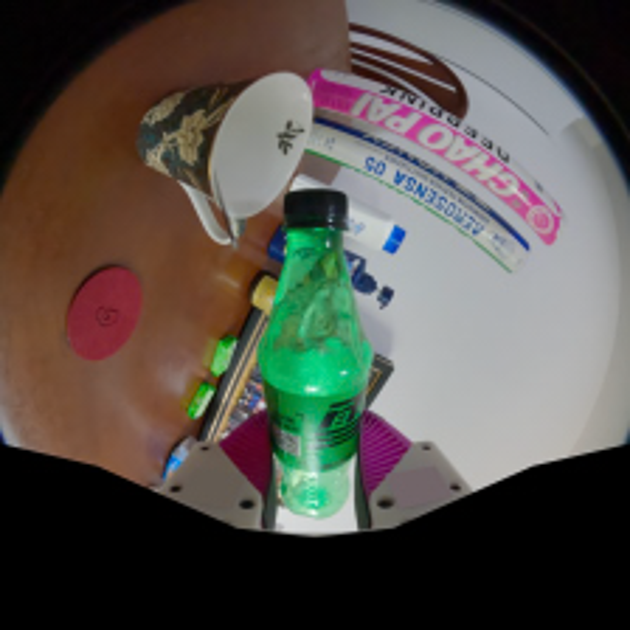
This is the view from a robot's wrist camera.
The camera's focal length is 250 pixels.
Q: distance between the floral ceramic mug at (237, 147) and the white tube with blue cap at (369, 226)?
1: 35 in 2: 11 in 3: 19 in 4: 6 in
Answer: 2
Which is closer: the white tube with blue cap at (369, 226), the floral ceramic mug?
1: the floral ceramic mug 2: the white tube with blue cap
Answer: 1
